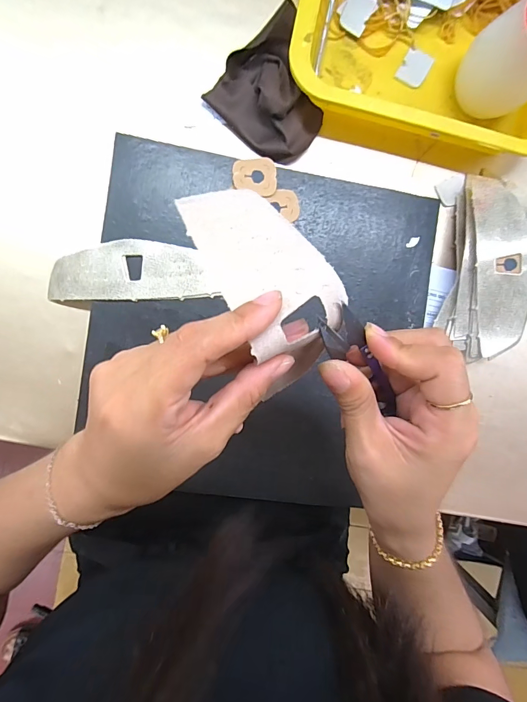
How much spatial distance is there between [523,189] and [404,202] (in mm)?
138

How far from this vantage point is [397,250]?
13.58 inches

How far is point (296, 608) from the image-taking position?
0.761 feet

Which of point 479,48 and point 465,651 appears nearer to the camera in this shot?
point 465,651

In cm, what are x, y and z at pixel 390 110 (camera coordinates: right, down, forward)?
(11.5, -21.7, 33.1)

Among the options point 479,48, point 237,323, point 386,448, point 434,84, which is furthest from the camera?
point 434,84

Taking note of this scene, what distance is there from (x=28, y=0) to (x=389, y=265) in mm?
394

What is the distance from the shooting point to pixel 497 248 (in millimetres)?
335

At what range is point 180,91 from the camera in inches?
13.29

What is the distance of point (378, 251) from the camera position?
1.127 ft

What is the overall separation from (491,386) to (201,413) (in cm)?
34.5

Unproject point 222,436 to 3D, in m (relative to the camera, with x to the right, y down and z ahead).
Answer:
(-0.019, 0.041, 0.175)

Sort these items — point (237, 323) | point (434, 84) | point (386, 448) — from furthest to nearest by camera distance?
point (434, 84)
point (386, 448)
point (237, 323)

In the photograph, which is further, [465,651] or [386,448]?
[465,651]

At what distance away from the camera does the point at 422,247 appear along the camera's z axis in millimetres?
347

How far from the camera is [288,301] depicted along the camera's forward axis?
164mm

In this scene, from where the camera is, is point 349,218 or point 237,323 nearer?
point 237,323

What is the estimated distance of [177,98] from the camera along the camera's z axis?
338 mm

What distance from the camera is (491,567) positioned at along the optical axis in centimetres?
74.5

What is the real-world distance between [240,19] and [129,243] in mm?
234

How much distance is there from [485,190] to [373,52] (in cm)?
16.9

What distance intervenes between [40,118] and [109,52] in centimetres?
8.5

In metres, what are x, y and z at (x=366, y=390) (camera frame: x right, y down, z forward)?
(0.052, 0.020, 0.184)
